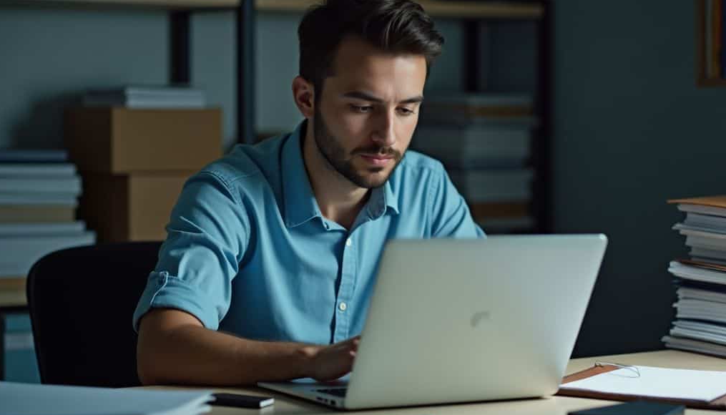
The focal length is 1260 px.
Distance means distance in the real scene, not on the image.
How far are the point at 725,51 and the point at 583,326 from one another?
1.11 meters

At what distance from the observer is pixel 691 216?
2.12m

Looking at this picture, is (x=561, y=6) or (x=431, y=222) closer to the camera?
(x=431, y=222)

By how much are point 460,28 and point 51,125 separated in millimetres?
1362

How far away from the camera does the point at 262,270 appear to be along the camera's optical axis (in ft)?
6.55

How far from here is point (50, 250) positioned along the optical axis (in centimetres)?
310

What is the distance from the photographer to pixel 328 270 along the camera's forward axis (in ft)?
6.65

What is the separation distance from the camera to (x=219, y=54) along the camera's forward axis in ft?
11.7

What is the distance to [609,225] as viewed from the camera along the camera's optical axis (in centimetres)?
361

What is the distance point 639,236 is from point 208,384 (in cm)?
204

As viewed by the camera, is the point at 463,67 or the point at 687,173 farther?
the point at 463,67

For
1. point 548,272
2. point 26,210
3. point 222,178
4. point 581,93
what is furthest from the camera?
point 581,93

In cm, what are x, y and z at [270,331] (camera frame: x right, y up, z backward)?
(-15, -20, -200)

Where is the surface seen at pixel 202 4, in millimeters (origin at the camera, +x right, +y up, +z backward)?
(-407, 513, -3197)

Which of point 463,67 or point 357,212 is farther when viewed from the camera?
point 463,67

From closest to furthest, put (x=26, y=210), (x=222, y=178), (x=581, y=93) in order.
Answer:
1. (x=222, y=178)
2. (x=26, y=210)
3. (x=581, y=93)

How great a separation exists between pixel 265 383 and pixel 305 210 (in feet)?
1.23

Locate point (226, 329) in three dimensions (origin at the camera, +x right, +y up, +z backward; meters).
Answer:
(-0.22, -0.19, -2.02)

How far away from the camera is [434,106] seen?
370 centimetres

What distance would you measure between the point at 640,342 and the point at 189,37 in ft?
4.95

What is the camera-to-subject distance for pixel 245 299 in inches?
79.2

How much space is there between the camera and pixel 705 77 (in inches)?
114

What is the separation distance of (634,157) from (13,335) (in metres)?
1.72
